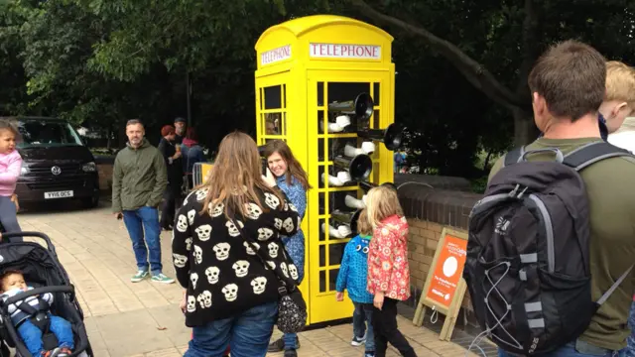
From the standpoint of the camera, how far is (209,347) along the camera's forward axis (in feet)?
10.2

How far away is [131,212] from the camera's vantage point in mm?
6879

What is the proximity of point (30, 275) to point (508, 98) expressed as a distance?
22.1 ft

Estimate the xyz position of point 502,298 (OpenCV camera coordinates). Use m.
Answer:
(0.61, 0.40, 1.86)

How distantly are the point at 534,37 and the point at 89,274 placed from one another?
23.7 feet

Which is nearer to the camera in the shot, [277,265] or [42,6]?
[277,265]

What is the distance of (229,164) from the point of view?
303 centimetres

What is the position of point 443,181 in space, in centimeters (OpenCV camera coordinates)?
(148, 4, 668)

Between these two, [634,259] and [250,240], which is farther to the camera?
[250,240]

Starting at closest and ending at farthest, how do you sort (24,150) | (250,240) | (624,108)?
(624,108) → (250,240) → (24,150)

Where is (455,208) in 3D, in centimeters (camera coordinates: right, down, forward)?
(127, 28, 517)

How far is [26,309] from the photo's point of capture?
153 inches

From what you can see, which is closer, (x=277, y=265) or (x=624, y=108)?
(x=624, y=108)

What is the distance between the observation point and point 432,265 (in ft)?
17.4

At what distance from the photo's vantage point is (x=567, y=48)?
1.95 meters

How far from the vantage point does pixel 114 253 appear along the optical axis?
858 centimetres

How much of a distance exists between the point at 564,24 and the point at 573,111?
8.68 metres

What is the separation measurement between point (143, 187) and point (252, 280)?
163 inches

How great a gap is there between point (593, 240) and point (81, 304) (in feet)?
18.5

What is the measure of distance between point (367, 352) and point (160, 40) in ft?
21.0

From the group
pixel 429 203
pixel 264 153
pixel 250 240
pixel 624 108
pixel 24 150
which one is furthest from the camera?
pixel 24 150

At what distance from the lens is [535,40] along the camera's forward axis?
28.1 feet

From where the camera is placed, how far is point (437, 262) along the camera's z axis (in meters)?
5.26
